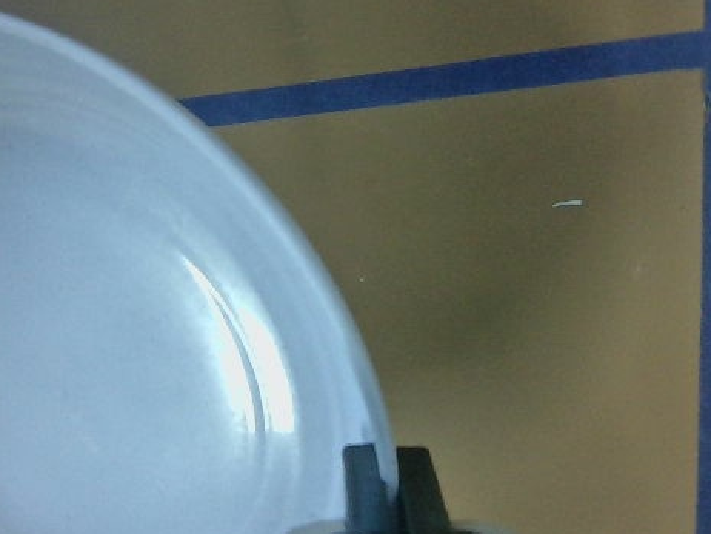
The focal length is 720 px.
Operator: Find the distance between the point at x=400, y=102 and the camera.
Robot: 8.4 inches
Operator: Measured from the camera, is the point at x=402, y=371 farther than the point at x=273, y=390?
Robot: Yes
Operator: depth from camera for the point at x=237, y=76
Robot: 8.6 inches
Operator: Checking: how far is the point at x=273, y=390 from the point at x=319, y=193?
Robot: 2.9 inches
Operator: Guess how far the point at x=437, y=467 is from the lens.
Robot: 10.2 inches
Operator: How far does the point at x=280, y=288 lie from the point of view of this shot?
Robot: 6.5 inches
Operator: Calculate the distance from the point at x=280, y=288 to the point at x=400, y=102.
Robot: 3.1 inches
